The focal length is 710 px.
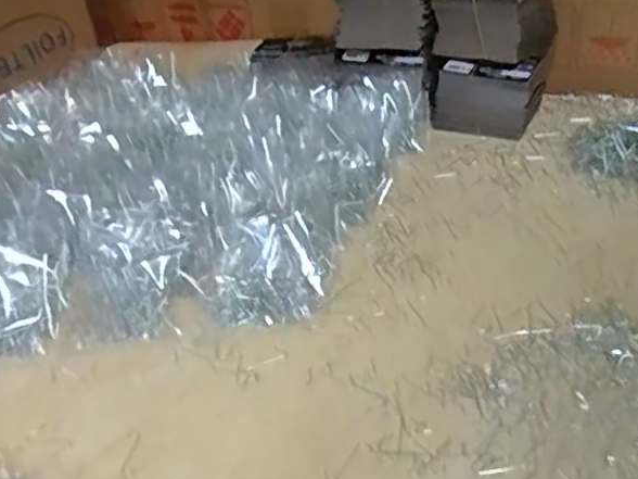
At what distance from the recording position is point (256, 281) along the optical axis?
1.802 ft

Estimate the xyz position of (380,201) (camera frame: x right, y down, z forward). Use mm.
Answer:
(55, -34, 634)

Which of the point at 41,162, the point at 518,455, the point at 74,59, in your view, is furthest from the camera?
the point at 74,59

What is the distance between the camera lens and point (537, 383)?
46.5 cm

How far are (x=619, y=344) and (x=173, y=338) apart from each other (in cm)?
32.2

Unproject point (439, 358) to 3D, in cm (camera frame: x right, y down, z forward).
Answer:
(8.5, 8.3, 49.0)

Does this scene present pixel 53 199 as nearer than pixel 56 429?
No

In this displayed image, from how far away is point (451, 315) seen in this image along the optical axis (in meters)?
0.527

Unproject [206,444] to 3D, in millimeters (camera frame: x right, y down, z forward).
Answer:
(-72, 132, 457)

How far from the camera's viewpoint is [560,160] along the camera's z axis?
2.227 ft

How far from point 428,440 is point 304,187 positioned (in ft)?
0.850

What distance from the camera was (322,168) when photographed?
63.8 centimetres

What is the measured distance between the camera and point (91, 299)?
0.569m

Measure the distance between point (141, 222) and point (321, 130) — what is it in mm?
196

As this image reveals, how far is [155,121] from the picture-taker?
718 mm

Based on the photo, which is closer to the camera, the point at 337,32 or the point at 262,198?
the point at 262,198

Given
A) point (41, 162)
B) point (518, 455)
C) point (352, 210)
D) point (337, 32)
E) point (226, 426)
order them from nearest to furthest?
point (518, 455) → point (226, 426) → point (352, 210) → point (41, 162) → point (337, 32)

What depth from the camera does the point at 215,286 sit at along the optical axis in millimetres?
557

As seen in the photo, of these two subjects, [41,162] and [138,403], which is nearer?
[138,403]

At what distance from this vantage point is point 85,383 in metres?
0.512

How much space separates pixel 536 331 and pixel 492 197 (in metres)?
0.182

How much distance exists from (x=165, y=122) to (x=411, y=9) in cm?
27.9

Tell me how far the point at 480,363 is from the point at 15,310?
0.356 m
